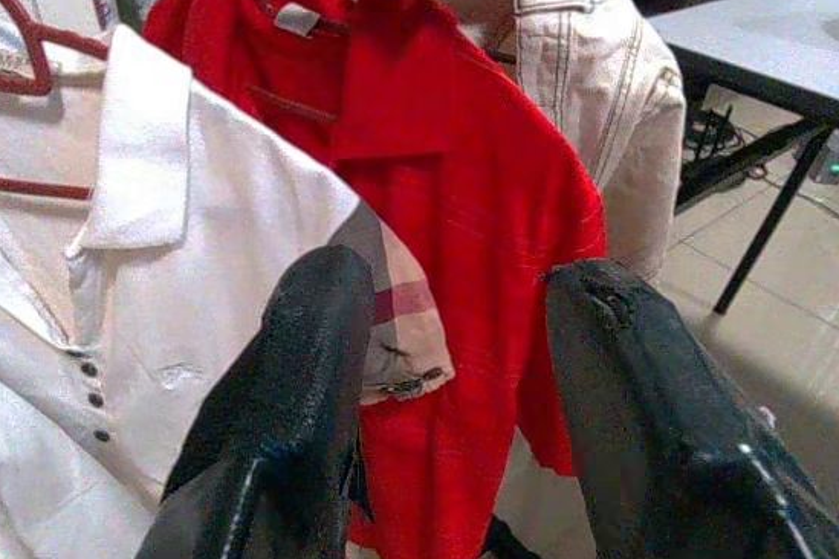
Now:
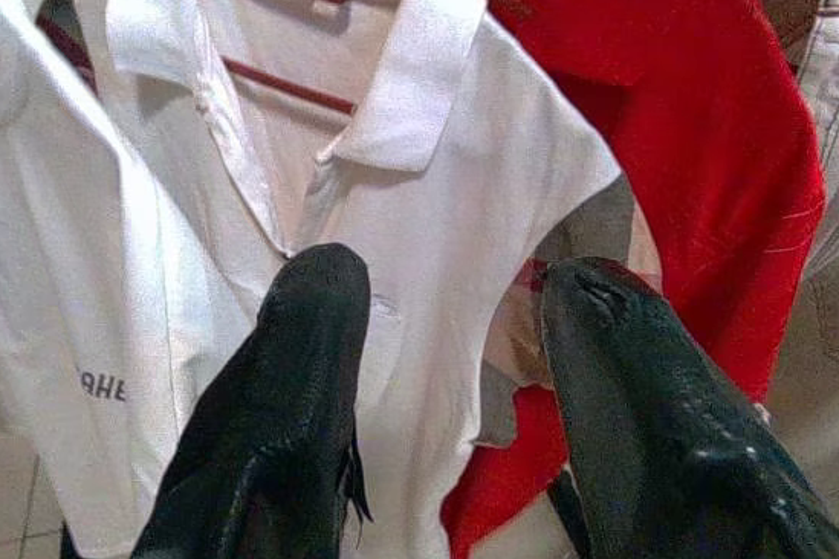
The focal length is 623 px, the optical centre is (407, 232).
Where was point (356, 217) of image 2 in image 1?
[131, 298]
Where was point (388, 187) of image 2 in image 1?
[153, 262]
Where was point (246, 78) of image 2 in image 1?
out of view
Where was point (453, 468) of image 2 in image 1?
hidden
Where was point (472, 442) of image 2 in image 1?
hidden
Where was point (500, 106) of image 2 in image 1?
[234, 164]
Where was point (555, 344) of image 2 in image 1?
on the gripper
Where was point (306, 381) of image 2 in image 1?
on the gripper
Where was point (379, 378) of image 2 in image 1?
hidden
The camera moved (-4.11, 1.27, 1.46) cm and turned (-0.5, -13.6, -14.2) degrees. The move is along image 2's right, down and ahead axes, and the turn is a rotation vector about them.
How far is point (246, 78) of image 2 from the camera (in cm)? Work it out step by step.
Match in image 1: out of view, so can't triangulate
Depth by eye ≈ 32.4 cm
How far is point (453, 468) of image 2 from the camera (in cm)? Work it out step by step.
Match in image 1: hidden, so can't triangulate
Depth by eye ≈ 40.5 cm
